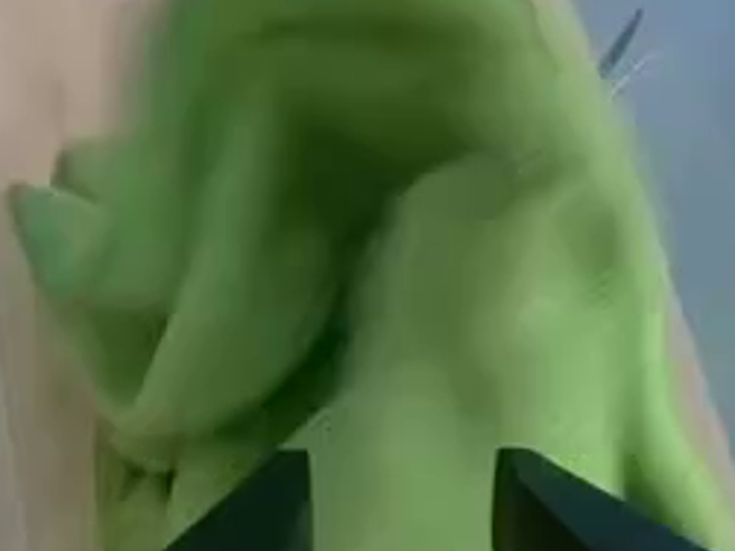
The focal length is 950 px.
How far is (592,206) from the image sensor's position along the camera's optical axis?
151mm

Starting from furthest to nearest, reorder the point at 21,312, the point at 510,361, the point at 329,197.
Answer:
1. the point at 21,312
2. the point at 329,197
3. the point at 510,361

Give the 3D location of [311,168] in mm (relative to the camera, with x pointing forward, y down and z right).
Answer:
(172, -19, -10)

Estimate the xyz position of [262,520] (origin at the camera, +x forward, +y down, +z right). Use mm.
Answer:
(83, 22, -9)

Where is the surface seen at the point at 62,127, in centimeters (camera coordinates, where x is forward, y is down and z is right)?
(31.2, -4.8, -10.0)

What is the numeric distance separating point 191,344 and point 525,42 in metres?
0.08

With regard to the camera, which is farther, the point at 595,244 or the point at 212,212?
the point at 212,212

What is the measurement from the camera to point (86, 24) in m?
0.33

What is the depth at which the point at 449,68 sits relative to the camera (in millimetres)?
159

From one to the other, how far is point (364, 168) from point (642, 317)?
54 millimetres

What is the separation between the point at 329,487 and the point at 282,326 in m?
0.05

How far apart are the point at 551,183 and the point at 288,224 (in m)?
0.05

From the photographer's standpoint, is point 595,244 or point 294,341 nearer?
point 595,244

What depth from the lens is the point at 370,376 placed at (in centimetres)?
14.5

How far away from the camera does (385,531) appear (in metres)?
0.13

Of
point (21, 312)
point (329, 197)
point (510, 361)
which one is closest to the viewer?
point (510, 361)

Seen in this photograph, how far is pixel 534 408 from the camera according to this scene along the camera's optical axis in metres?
0.14

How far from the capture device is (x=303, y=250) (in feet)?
0.57

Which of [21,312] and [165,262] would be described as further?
[21,312]

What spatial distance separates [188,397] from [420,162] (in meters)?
0.06

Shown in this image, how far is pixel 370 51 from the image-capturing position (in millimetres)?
163

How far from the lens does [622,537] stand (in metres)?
0.08
